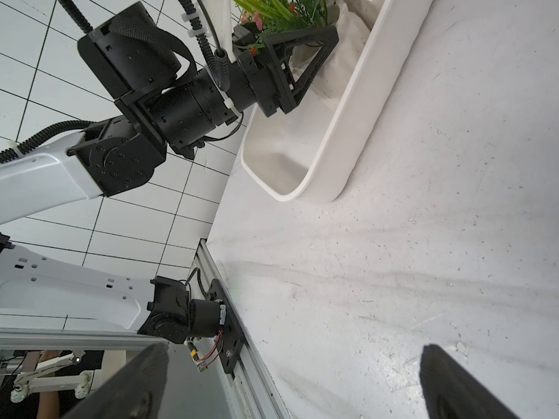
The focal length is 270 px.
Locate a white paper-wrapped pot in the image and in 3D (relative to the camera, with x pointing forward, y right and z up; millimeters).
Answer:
(347, 38), at (279, 73, 170)

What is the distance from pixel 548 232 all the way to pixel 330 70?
9.33 inches

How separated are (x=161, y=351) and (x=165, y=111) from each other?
253 mm

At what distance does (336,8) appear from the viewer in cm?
28.7

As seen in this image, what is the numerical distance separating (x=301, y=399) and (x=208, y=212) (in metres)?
0.567

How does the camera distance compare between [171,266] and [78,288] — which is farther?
[171,266]

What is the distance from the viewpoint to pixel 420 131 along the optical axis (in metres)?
0.267

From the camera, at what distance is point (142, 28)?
0.243m

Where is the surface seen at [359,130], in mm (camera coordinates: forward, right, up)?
(298, 91, 83)

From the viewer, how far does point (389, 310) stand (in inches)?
9.81

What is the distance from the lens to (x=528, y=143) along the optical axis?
7.39 inches

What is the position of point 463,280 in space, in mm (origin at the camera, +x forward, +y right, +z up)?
(203, 145, -52)

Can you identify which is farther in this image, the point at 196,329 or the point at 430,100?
the point at 196,329

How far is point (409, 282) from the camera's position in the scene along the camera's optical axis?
24.0cm

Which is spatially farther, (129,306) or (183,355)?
(183,355)

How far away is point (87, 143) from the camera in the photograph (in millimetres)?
285

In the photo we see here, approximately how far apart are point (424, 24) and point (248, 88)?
21.4 cm

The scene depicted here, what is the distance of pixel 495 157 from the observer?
0.204 m
